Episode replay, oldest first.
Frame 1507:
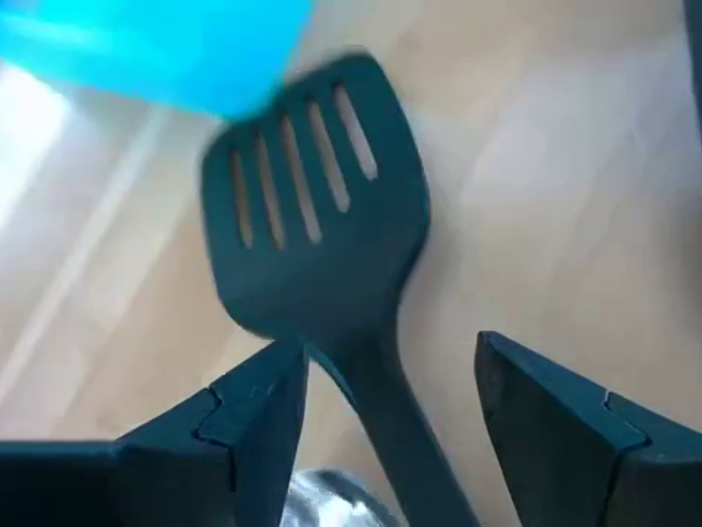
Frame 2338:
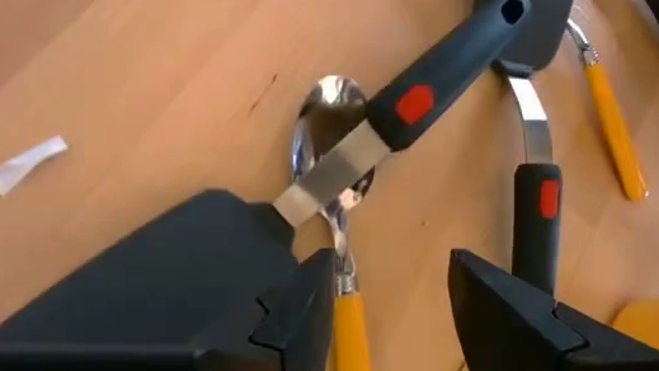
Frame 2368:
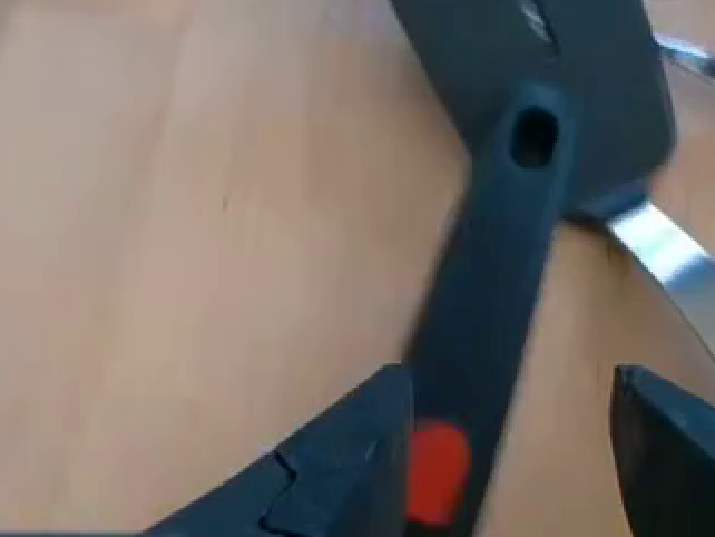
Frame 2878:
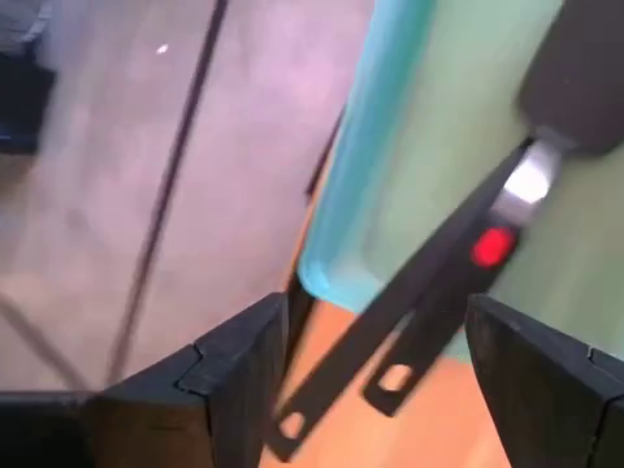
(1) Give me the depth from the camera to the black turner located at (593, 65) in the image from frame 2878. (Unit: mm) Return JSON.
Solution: {"value_mm": 219}
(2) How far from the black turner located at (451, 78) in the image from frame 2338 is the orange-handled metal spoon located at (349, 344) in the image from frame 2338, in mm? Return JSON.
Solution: {"value_mm": 130}
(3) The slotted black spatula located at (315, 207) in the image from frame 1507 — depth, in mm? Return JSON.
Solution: {"value_mm": 160}
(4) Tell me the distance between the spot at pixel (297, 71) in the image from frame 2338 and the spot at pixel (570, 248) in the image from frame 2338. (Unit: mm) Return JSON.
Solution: {"value_mm": 192}
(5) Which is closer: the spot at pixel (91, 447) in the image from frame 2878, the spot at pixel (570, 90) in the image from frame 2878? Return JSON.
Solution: {"value": "spot at pixel (91, 447) in the image from frame 2878"}
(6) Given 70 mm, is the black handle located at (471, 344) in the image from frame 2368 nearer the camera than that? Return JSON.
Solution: {"value": false}
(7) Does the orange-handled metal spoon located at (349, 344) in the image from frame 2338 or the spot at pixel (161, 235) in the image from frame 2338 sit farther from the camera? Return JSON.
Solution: {"value": "orange-handled metal spoon located at (349, 344) in the image from frame 2338"}
